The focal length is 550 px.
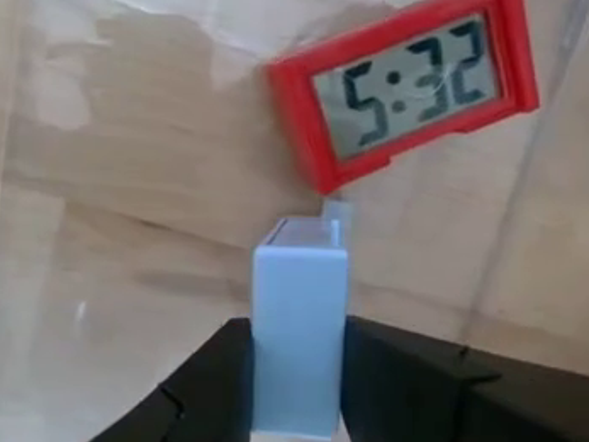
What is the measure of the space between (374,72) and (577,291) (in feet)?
0.36

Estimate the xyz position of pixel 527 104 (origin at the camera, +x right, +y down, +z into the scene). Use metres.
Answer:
(0.059, -0.029, 0.148)

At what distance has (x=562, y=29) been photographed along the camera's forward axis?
16.5 centimetres

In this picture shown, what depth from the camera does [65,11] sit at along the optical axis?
0.431 ft

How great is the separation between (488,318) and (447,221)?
0.126 feet

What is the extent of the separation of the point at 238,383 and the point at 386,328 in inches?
1.25

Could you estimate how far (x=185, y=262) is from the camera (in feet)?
0.51

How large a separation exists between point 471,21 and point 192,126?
0.243ft

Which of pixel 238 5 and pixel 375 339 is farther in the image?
pixel 238 5

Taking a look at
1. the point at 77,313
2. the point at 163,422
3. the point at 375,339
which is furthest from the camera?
the point at 77,313

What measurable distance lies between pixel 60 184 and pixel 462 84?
0.350 feet

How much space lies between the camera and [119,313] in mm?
153

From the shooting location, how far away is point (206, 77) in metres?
0.14

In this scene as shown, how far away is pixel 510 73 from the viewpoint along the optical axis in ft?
0.48

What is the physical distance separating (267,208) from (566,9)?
0.10 meters

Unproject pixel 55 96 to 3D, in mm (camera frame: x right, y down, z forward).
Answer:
(-60, -31, 135)

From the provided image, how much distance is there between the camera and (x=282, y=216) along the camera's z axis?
15.8 cm

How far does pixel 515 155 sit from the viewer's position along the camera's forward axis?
17.2cm

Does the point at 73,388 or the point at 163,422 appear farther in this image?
the point at 73,388

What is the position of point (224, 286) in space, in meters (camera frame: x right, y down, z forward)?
(-0.021, 0.019, 0.159)

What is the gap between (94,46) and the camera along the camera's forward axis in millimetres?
135

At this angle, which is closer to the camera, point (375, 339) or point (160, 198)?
point (375, 339)

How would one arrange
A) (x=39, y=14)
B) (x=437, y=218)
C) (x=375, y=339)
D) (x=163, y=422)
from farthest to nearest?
(x=437, y=218)
(x=39, y=14)
(x=375, y=339)
(x=163, y=422)
